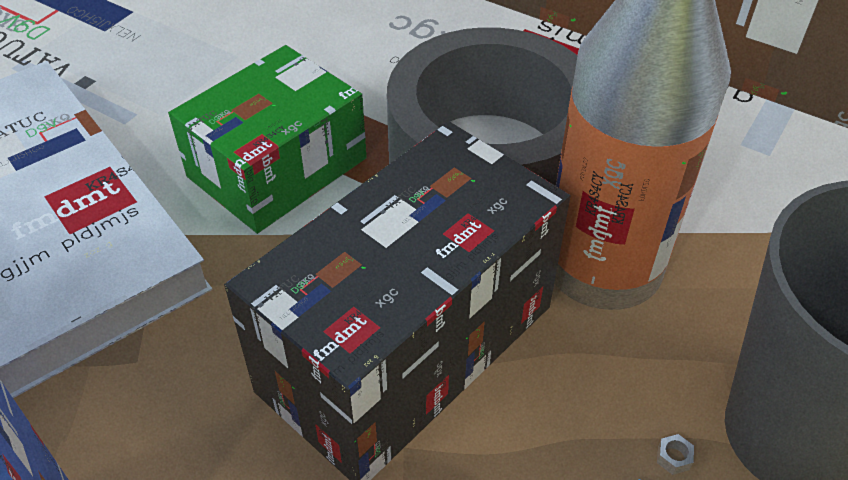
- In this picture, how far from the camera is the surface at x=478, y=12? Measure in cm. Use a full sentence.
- The estimated depth of the surface at x=478, y=12 from the camera is 55.3 cm.
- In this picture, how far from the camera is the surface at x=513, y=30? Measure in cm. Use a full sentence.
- The estimated depth of the surface at x=513, y=30 from the camera is 45.6 cm.
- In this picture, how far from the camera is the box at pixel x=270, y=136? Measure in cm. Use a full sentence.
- The estimated depth of the box at pixel x=270, y=136 from the camera is 40.8 cm.
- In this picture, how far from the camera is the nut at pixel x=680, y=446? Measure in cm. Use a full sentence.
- The estimated depth of the nut at pixel x=680, y=446 from the camera is 34.7 cm.
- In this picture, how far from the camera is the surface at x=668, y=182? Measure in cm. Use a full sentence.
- The estimated depth of the surface at x=668, y=182 from the camera is 33.6 cm.
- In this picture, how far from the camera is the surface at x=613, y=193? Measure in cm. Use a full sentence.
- The estimated depth of the surface at x=613, y=193 from the camera is 34.2 cm.
